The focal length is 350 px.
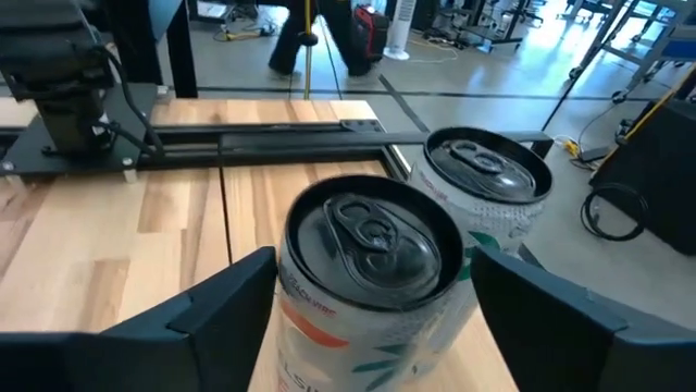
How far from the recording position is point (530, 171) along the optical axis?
0.493 ft

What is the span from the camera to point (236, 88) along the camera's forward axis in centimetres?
240.7

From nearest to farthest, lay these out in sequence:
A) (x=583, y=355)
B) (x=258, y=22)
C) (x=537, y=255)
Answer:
(x=583, y=355) → (x=537, y=255) → (x=258, y=22)

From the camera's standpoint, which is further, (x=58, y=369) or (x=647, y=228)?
(x=647, y=228)

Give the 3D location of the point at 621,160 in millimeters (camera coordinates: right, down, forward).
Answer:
(1444, -194, 1821)

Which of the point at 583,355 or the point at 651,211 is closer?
the point at 583,355

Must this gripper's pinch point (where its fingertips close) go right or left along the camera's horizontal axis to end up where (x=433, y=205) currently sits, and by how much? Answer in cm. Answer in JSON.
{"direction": "right", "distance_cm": 1.9}

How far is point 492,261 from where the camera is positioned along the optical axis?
94 millimetres

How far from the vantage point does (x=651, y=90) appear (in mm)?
3497

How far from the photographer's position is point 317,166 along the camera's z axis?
471mm

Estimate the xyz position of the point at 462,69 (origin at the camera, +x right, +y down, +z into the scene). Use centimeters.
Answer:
(115.3, -125.2, 342.2)

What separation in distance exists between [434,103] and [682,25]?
2172 mm

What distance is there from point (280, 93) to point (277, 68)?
15.01 inches

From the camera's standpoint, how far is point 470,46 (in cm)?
404.1

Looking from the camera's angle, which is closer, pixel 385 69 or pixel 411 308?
pixel 411 308

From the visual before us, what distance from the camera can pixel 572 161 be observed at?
2324 millimetres

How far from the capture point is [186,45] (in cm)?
117.7

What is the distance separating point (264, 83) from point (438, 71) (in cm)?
167.0

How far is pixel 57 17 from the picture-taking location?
0.315 meters

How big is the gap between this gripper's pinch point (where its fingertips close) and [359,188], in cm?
2.6

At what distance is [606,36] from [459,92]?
1863 mm

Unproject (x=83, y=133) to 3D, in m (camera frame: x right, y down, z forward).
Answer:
(-0.277, -0.069, 0.372)

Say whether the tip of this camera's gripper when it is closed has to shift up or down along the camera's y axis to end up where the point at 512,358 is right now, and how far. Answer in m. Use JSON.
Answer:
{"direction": "down", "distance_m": 0.021}

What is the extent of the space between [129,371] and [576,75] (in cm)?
414.4

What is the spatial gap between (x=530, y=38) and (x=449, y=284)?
5.518 metres

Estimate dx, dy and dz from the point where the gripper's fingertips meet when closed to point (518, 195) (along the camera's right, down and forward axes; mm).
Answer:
(56, -19, 26)

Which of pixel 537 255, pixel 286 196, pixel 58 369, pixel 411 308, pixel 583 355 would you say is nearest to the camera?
pixel 58 369
